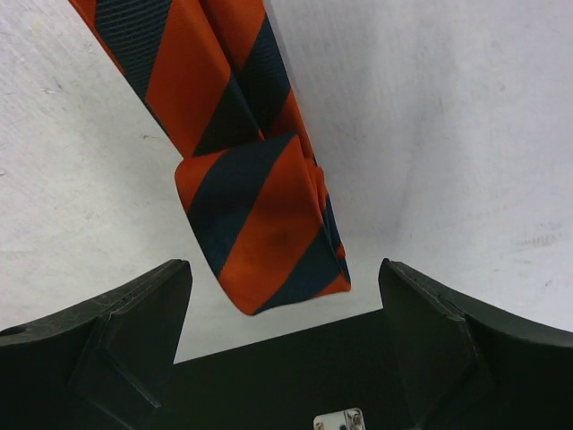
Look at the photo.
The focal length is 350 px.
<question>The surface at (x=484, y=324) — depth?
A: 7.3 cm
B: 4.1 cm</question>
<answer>A</answer>
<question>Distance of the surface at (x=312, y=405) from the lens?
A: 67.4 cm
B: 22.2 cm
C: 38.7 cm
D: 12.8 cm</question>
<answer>B</answer>
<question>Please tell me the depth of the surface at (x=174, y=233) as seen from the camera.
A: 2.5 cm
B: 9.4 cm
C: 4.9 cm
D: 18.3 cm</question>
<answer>D</answer>
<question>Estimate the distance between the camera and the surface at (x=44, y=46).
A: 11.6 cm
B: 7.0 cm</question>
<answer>A</answer>
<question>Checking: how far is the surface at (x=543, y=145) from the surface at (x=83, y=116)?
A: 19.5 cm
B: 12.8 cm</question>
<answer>A</answer>
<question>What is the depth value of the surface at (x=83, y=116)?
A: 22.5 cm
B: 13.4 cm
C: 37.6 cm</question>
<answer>B</answer>
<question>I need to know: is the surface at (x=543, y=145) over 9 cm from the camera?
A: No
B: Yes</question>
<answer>B</answer>
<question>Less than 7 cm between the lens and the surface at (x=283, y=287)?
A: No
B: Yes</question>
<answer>A</answer>
